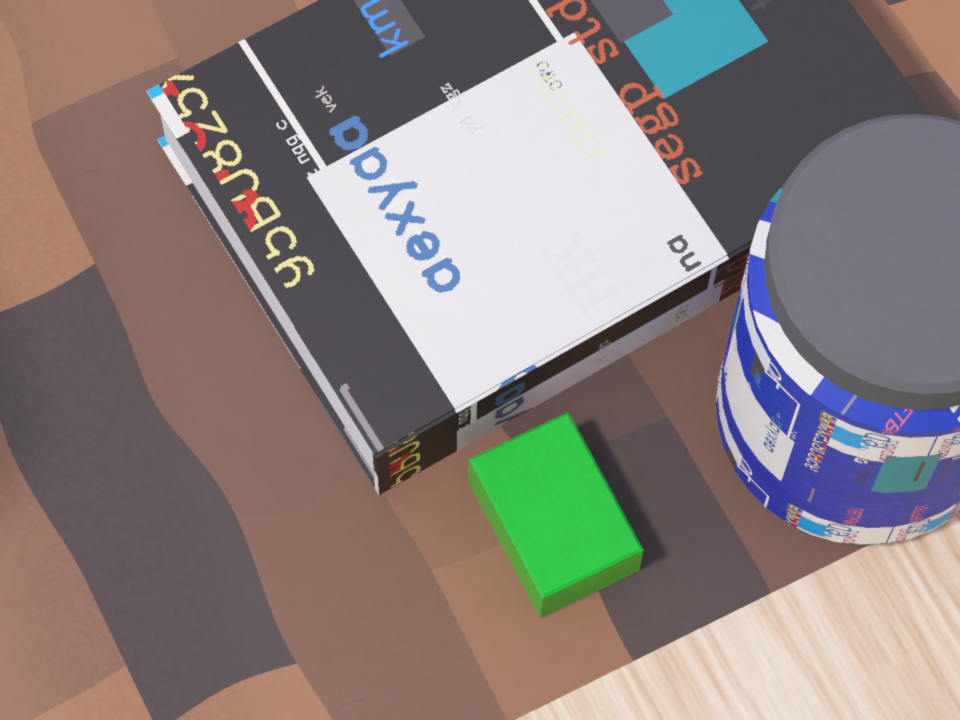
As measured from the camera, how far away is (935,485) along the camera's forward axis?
0.725 m

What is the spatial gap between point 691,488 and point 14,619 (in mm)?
187

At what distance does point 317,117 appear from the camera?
782 mm

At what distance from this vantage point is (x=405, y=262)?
2.516ft

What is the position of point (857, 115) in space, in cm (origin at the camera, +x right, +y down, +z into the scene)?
(10.4, -6.8, 78.4)

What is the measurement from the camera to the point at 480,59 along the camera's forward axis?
78.9cm

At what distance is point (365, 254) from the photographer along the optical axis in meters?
0.768

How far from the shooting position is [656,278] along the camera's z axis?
2.513 feet

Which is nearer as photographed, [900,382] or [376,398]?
[900,382]

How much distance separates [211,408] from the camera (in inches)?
30.93

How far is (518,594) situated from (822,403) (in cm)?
12.2

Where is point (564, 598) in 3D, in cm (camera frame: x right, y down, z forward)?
(2.3, 6.4, 75.7)

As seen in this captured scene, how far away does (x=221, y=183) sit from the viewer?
77.5 cm

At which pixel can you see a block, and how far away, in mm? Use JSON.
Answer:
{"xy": [554, 515], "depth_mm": 754}

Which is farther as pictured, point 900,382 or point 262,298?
point 262,298

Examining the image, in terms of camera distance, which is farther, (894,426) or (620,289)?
(620,289)

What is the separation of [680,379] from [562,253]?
0.053m

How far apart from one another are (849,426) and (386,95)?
0.175 m
